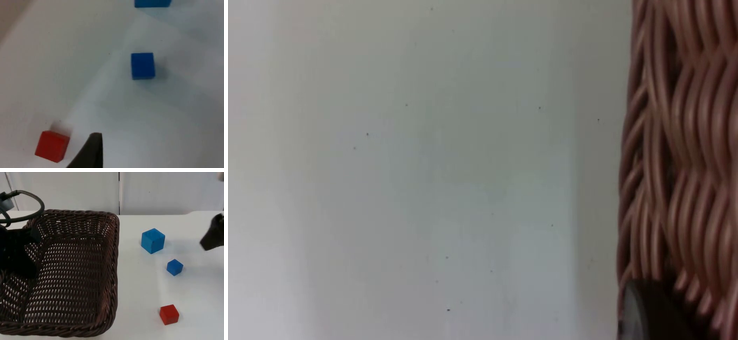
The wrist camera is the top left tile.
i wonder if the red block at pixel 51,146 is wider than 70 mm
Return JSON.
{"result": false}
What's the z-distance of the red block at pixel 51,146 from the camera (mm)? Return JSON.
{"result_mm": 255}
